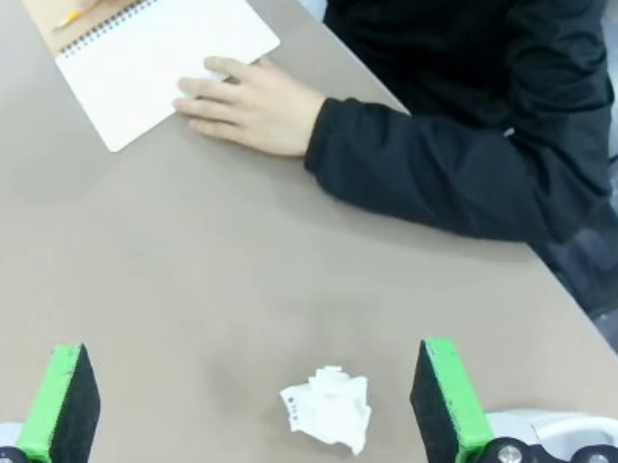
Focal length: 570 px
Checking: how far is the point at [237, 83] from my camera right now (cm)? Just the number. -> 53.8
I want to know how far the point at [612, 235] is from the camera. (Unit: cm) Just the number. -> 112.5
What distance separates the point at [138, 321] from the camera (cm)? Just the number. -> 50.7
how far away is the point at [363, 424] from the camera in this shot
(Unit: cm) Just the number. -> 48.5
